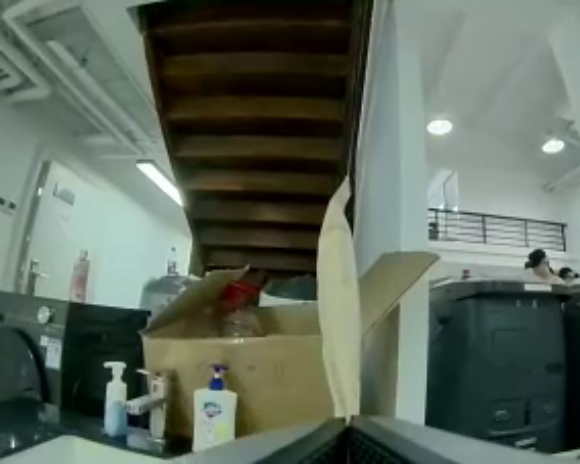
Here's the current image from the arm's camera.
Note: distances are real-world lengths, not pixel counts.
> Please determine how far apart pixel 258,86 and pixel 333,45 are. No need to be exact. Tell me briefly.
The estimated distance from pixel 333,45 to pixel 258,86 is 52 centimetres.
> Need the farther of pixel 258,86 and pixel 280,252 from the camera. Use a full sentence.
Measured from the camera, the farther of pixel 258,86 and pixel 280,252 is pixel 280,252.
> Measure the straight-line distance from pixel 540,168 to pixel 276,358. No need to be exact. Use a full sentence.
A string stretched from pixel 540,168 to pixel 276,358 would measure 722 centimetres.
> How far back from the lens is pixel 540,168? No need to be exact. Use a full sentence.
From the viewpoint of this photo, pixel 540,168 is 527 centimetres away.
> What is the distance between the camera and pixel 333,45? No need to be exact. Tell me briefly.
Pixel 333,45 has a depth from the camera of 167 centimetres.
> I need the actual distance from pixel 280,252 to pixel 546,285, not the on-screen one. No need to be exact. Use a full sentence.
The segment joining pixel 280,252 and pixel 546,285 has a length of 215 centimetres.
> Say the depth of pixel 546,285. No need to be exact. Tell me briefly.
The camera sees pixel 546,285 at a depth of 85 centimetres.
